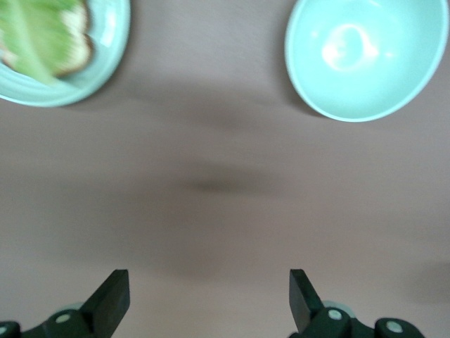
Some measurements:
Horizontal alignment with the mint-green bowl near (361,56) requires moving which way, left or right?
right
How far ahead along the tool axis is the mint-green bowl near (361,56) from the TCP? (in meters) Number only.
0.128
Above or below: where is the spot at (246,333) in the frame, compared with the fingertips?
below
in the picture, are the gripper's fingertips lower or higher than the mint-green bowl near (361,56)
lower
